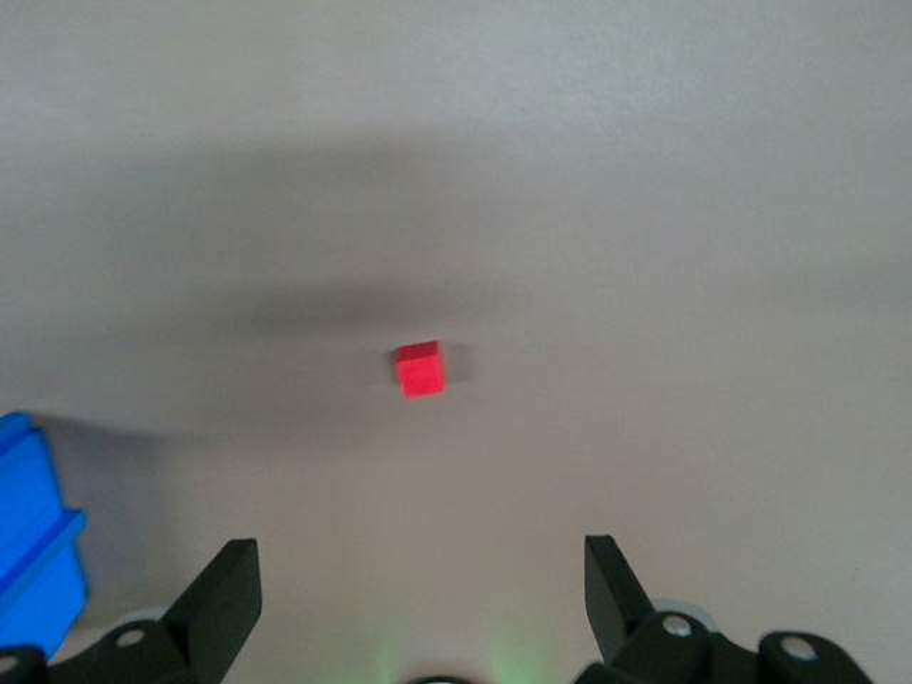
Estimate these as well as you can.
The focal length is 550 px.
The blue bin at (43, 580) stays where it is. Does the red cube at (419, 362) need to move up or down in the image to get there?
Down
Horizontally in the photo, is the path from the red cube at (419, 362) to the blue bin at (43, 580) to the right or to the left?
Left
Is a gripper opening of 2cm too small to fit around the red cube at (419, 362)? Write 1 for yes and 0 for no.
1
